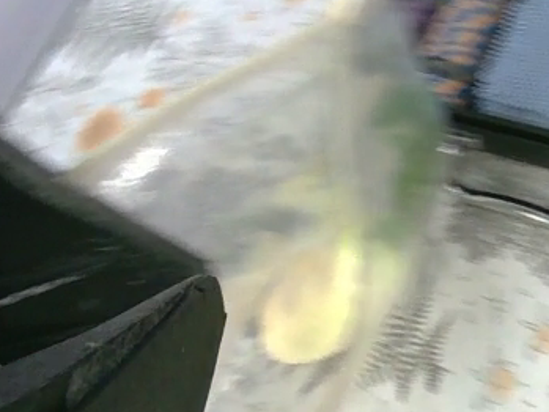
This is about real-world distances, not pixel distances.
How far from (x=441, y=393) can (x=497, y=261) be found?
0.084 m

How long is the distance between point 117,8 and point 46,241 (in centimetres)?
50.6

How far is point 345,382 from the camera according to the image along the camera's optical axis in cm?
41.3

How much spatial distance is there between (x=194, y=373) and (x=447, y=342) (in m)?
0.281

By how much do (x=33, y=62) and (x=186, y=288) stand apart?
62.3 cm

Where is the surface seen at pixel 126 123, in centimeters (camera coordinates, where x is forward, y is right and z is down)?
(60.6, -11.9, -6.9)

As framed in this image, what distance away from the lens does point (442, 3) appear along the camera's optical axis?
43.0 cm

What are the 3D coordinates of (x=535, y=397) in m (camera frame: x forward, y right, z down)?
(0.351, 0.142, 0.105)

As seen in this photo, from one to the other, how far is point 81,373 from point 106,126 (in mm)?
538

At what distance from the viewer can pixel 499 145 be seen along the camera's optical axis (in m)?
0.387

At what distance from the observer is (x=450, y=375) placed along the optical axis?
1.251 ft

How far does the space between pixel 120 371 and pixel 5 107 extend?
25.35 inches

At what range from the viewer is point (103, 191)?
0.749 feet

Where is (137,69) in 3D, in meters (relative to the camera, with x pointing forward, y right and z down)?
(0.623, -0.114, -0.118)

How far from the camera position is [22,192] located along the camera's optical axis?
204 millimetres

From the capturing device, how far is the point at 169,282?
23.3cm

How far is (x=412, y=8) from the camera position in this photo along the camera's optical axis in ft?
1.438

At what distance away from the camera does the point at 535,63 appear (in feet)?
1.296
